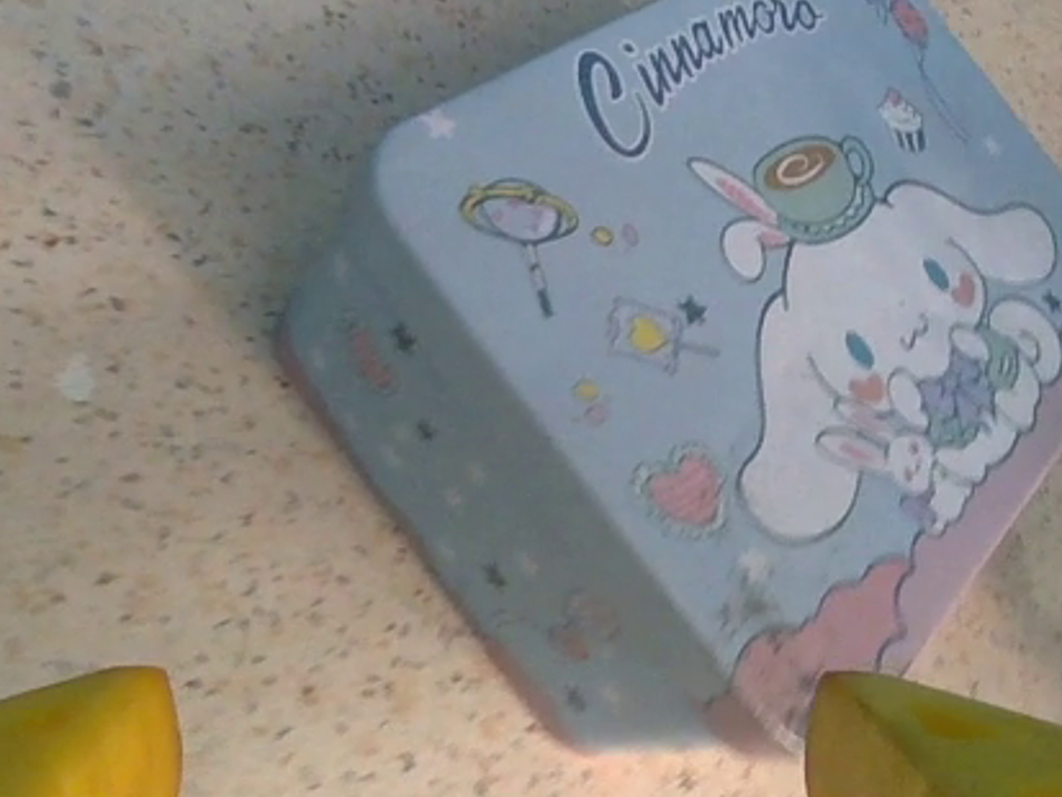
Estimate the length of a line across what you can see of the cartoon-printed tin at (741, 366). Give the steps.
Actual span ≈ 12.6 cm
Edges: (519, 69), (935, 625)
Apparent span = sqrt((935 - 519)^2 + (625 - 69)^2) = 694 px
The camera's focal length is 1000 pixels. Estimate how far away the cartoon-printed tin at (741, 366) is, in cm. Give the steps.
Depth = focal length * actual span / apparent span = 1000 * 12.6 / 694 = 18.2 cm
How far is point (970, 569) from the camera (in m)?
0.187
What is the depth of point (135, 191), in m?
0.227
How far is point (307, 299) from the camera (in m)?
0.202
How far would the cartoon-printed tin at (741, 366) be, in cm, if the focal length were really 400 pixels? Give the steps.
Depth = focal length * actual span / apparent span = 400 * 12.6 / 694 = 7.3 cm
